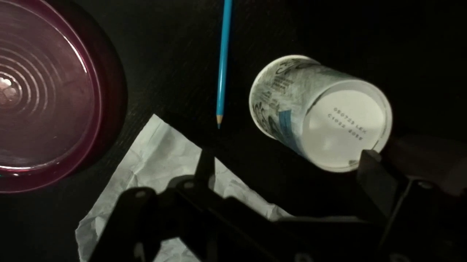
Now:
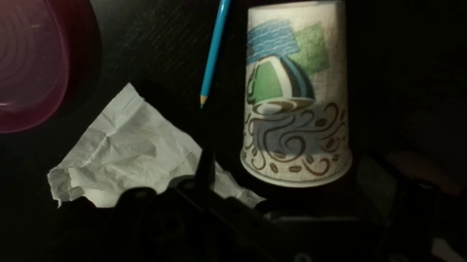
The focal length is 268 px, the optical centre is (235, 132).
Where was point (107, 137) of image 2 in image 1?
[135, 176]
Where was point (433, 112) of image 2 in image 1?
[419, 91]
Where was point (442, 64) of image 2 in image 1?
[408, 48]
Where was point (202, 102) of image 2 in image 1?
[218, 122]
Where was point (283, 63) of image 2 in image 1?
moved
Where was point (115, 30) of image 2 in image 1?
[138, 72]
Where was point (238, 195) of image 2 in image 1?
[269, 213]
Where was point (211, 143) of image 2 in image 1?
[233, 165]
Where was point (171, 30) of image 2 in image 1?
[185, 63]
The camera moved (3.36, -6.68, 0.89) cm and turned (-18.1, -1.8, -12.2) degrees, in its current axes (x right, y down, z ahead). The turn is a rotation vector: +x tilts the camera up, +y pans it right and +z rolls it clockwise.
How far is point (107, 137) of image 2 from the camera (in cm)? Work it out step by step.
In image 1: (135, 176)
Lens distortion: small
Without the rotation = (135, 176) rotated by (18.1, 1.8, 12.2) degrees = (146, 70)
Disparity in y = 70 - 137 = -67 px
Pixels from centre = 70 - 132 = -62 px
Depth = (focal length * move down - pixels from centre * move ahead) / disparity = (268 * (-6.68) - (-62) * 0.89) / (-67) = (-1790.24 - (-55.18)) / (-67) = -1735.06 / (-67) = 25.9 cm
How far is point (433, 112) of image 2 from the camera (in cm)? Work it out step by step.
In image 1: (419, 91)
Lens distortion: small
Without the rotation = (419, 91) rotated by (18.1, 1.8, 12.2) degrees = (462, 43)
Disparity in y = 43 - 112 = -69 px
Pixels from centre = 43 - 132 = -89 px
Depth = (focal length * move down - pixels from centre * move ahead) / disparity = (268 * (-6.68) - (-89) * 0.89) / (-69) = (-1790.24 - (-79.21)) / (-69) = -1711.03 / (-69) = 24.8 cm
